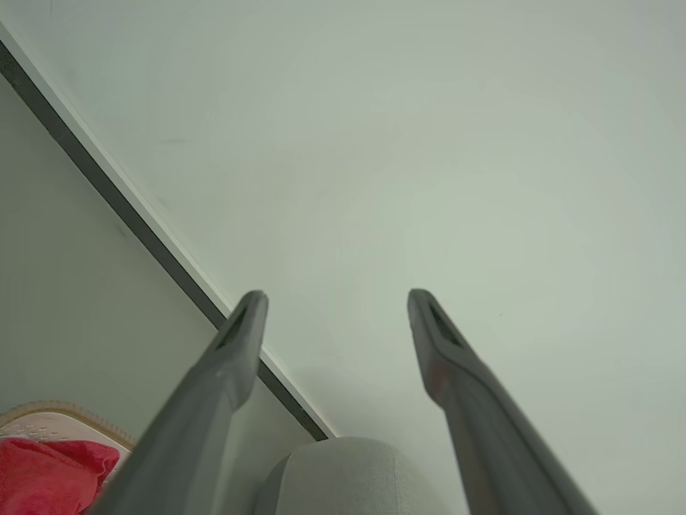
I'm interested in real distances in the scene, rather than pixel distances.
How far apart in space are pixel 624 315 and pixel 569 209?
301mm

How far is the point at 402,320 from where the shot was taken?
76.9cm

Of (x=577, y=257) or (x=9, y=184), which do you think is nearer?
(x=9, y=184)

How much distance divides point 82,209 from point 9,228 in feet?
0.436

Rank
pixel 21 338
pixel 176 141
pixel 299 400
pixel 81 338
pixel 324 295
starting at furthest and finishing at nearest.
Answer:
pixel 299 400 → pixel 324 295 → pixel 176 141 → pixel 81 338 → pixel 21 338

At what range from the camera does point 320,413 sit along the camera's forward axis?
93.9cm

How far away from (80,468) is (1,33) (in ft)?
2.137

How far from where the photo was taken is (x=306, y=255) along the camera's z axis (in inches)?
27.48

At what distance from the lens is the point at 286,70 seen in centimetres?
54.0

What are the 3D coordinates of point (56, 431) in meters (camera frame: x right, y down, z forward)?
(-0.307, 0.187, 0.343)

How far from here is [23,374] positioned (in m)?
0.424

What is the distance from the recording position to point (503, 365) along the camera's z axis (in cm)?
82.0

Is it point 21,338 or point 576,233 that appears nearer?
point 21,338

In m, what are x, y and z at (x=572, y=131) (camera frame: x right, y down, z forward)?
(0.364, -0.201, 0.567)

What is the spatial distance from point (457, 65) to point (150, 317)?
0.683 meters

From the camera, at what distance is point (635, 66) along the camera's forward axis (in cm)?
51.7

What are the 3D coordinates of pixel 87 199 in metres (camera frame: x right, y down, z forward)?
(-0.470, -0.108, 0.619)

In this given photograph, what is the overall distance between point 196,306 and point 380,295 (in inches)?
16.21

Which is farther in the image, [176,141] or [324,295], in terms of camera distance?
[324,295]

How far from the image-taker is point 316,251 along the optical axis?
69.2 cm

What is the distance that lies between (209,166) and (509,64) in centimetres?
50.6

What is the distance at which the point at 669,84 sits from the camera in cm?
52.4

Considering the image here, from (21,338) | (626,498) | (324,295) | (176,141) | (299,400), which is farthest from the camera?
(626,498)
